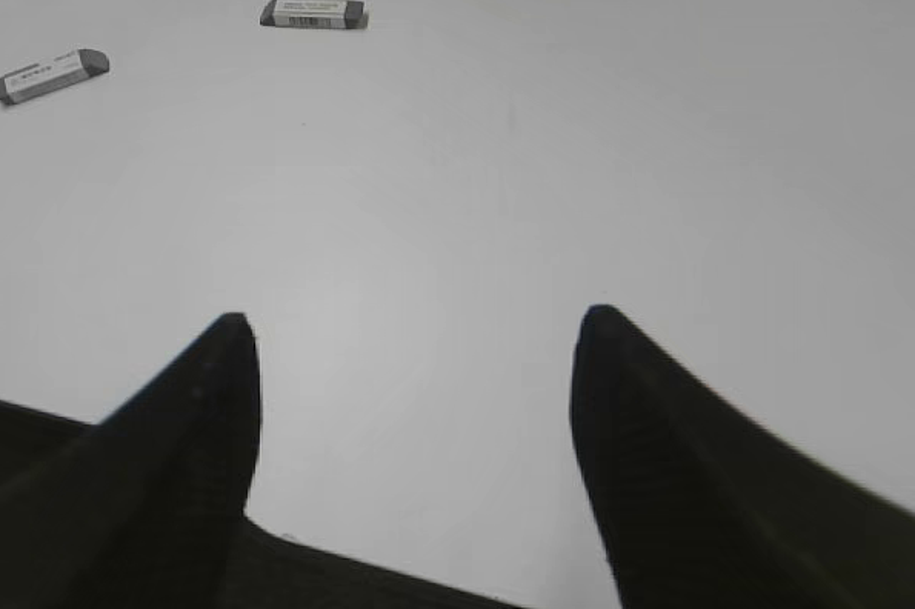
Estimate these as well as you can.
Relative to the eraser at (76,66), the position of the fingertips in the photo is lower.
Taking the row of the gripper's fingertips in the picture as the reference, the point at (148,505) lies below it.
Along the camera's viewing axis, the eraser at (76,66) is 44.3cm out.
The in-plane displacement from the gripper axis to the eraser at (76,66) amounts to 19.3cm left and 3.3cm down.
